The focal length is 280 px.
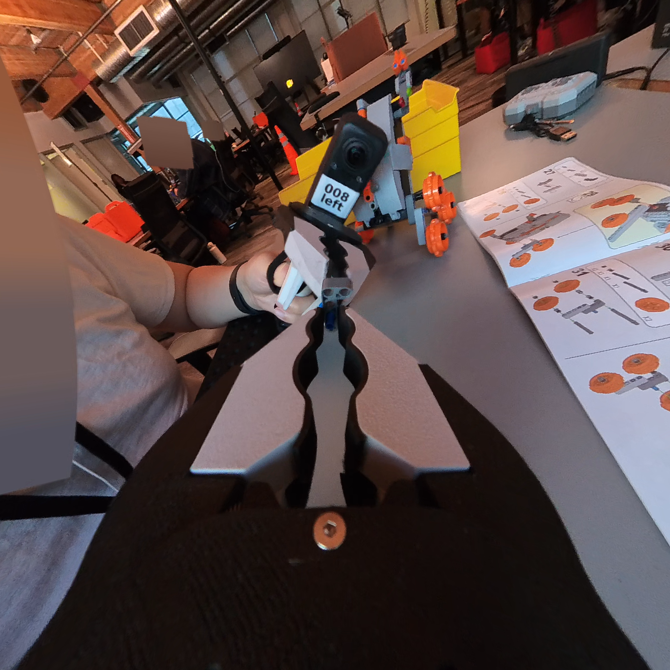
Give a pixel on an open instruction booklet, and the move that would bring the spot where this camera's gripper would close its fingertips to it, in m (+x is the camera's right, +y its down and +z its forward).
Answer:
(580, 290), offset (0.179, -0.019, 0.050)

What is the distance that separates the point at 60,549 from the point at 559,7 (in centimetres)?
472.2

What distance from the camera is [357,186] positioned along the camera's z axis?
0.259 metres

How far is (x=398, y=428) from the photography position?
0.073 metres

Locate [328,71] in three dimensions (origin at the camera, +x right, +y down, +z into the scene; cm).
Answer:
(-7.4, -288.1, 306.8)

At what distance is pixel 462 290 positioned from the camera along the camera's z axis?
0.267 m

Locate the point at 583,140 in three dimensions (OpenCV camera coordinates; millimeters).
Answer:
(298, -233, 336)

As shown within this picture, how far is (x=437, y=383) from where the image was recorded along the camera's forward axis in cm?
8.8

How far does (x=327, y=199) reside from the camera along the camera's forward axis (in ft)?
0.888

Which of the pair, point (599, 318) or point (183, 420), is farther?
point (599, 318)

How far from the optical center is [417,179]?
1.440 feet

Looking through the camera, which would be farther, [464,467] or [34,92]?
[34,92]

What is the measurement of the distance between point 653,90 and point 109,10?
6.931 m

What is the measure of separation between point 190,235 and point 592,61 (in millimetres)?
2719

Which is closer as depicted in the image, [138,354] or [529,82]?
[138,354]

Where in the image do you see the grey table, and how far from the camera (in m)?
(453,326), 0.243 m

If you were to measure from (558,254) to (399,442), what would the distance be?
0.249 meters

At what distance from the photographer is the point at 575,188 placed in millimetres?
282

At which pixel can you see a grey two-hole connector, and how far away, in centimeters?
(337, 293), 13.9 centimeters

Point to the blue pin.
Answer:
(329,321)

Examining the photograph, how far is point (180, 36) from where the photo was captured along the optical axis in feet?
16.176
